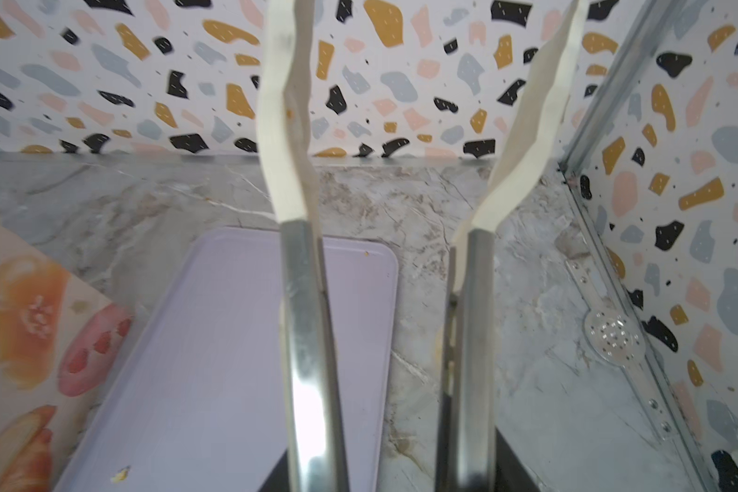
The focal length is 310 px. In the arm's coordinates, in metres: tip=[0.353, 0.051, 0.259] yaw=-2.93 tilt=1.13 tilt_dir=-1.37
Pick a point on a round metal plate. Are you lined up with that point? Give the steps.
Round metal plate: pixel (615, 337)
Spot straight below the gripper: (389, 478)
Gap right in the image ≈ 0.262 m
Gap up in the image ≈ 0.123 m
Image right, in the arm's axes = (cos(yaw), sin(yaw)) = (cos(-2.93), sin(-2.93)) = (-0.978, -0.210)
Image up, in the arm's axes = (-sin(yaw), cos(yaw)) = (0.210, -0.978)
Move = gap right × image right + gap up × image up = 0.262 × (-0.978, -0.210) + 0.123 × (0.210, -0.978) = (-0.230, -0.175) m
Goal = tip + move = (0.353, 0.051) + (-0.230, -0.175) = (0.123, -0.124) m
Length of the move = √((-0.230)² + (-0.175)²) = 0.289 m
Lined up (within 0.02 m)? 0.289 ≥ 0.02, so no
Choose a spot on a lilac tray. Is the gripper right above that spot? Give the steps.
Lilac tray: pixel (188, 421)
Spot straight below the gripper: (389, 478)
Gap right in the image ≈ -0.196 m
Gap up in the image ≈ 0.043 m
Image right, in the arm's axes = (cos(yaw), sin(yaw)) = (cos(-2.93), sin(-2.93)) = (-0.978, -0.210)
Image up, in the arm's axes = (-sin(yaw), cos(yaw)) = (0.210, -0.978)
Move = gap right × image right + gap up × image up = -0.196 × (-0.978, -0.210) + 0.043 × (0.210, -0.978) = (0.201, -0.001) m
Goal = tip + move = (0.353, 0.051) + (0.201, -0.001) = (0.554, 0.050) m
Length of the move = √(0.201² + (-0.001)²) = 0.201 m
Lined up (within 0.02 m)? 0.201 ≥ 0.02, so no
